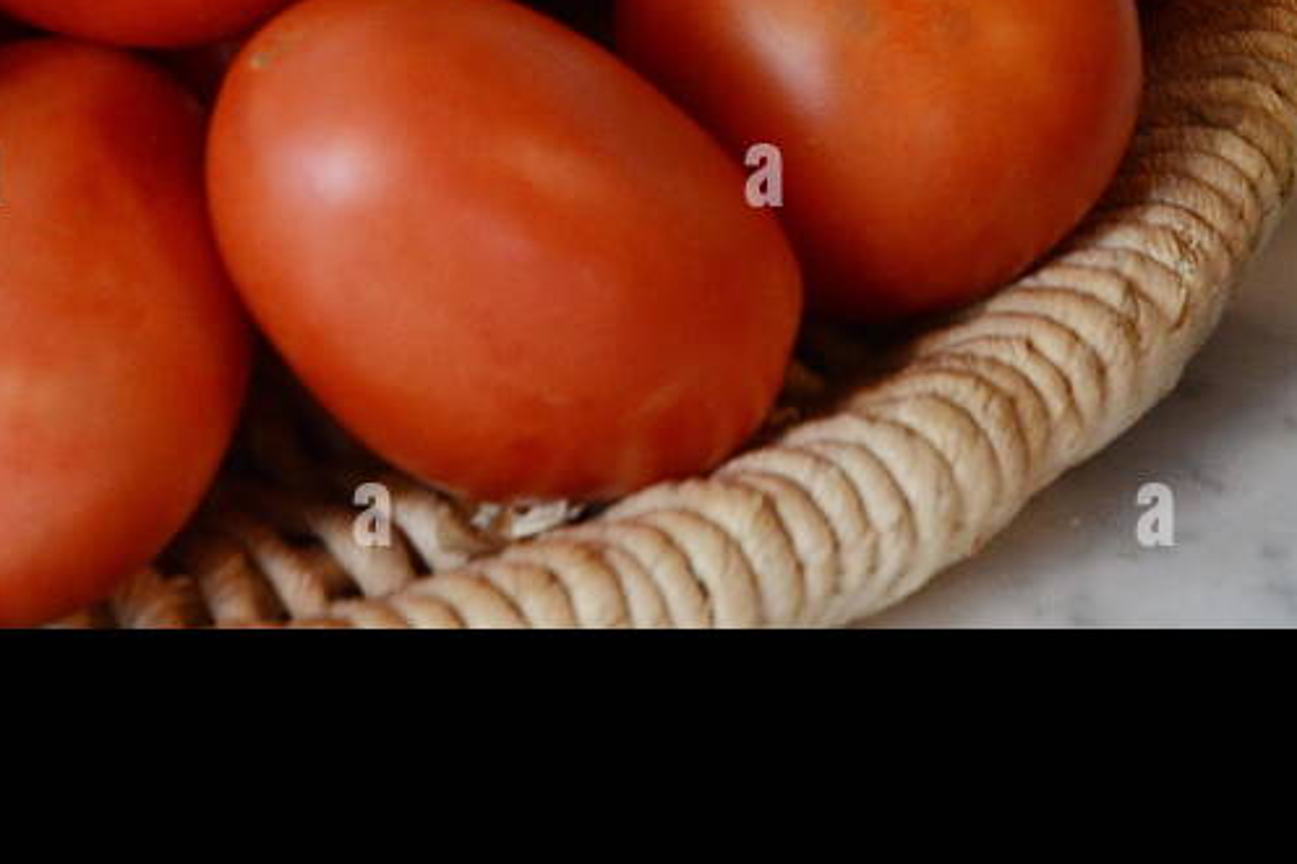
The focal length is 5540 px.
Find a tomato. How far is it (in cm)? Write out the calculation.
Position in the image: (497, 249)
Opposite edges: (238, 66), (755, 424)
Apparent size = √((755 - 238)² + (424 - 66)²) = 629 px
True size ≈ 8.0 cm
Depth = focal length × true size / apparent size = 5540 × 8.0 / 629 = 70.5 cm
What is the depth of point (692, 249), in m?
0.707
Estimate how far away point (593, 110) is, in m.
0.709
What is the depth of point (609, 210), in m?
0.702
